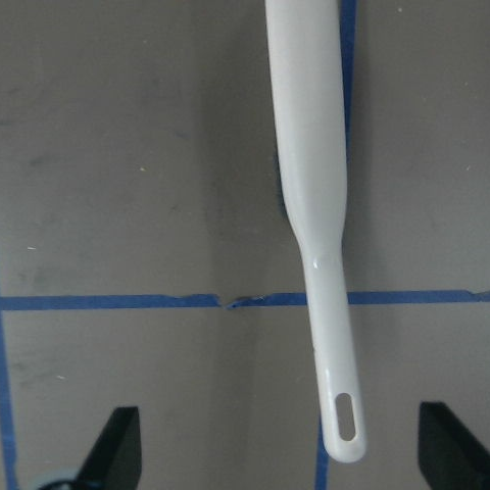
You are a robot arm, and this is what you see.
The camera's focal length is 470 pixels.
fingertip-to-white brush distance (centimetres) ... 19.8
